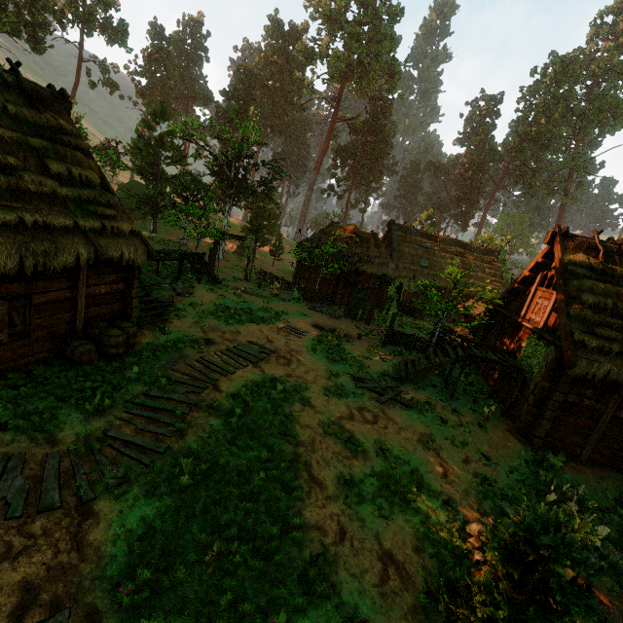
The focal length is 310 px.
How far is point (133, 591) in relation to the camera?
4.86m

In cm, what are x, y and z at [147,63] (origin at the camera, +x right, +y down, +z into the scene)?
(-2559, -3865, 4859)

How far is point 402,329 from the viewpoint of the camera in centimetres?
2295

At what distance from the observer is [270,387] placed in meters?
10.6

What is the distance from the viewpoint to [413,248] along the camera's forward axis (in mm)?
30797

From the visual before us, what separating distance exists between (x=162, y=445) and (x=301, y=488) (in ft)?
11.2

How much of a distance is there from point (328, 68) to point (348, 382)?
55.6m

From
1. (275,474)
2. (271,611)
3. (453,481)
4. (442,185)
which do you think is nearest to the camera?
(271,611)

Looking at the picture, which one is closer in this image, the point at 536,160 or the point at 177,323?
the point at 177,323

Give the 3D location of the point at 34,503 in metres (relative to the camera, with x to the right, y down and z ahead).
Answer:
(-4.80, 3.33, 5.40)

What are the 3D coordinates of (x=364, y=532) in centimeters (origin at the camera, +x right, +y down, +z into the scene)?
(117, 488, 686)

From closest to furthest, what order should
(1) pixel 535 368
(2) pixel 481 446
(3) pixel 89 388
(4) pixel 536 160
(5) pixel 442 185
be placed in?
(3) pixel 89 388 < (2) pixel 481 446 < (1) pixel 535 368 < (4) pixel 536 160 < (5) pixel 442 185

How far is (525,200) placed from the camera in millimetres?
71625

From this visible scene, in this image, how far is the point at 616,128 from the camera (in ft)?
181

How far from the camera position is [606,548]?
8578 mm

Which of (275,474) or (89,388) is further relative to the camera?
(89,388)

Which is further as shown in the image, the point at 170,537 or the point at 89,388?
the point at 89,388

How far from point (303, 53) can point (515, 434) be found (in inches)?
2445

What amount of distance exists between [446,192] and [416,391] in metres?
71.5

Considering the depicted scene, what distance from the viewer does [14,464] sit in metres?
5.91

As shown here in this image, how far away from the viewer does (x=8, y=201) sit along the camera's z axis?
7.71 metres

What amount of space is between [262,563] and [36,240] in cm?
903

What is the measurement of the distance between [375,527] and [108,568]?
519 centimetres
